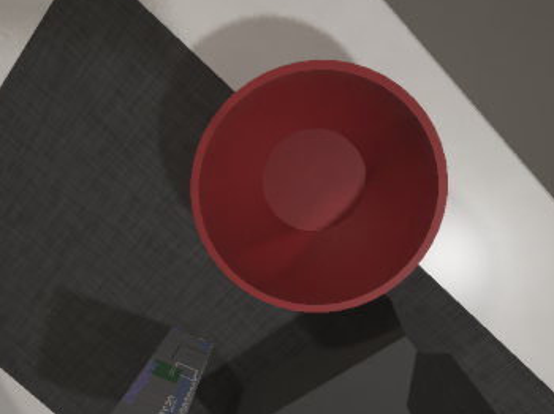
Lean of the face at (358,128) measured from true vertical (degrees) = 37
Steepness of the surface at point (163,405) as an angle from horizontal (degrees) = 90
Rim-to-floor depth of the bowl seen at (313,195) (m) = 0.069
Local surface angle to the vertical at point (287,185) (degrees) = 90
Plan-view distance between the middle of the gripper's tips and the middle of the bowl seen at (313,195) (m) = 0.034
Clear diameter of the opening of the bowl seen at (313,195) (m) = 0.134
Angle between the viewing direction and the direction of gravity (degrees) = 11
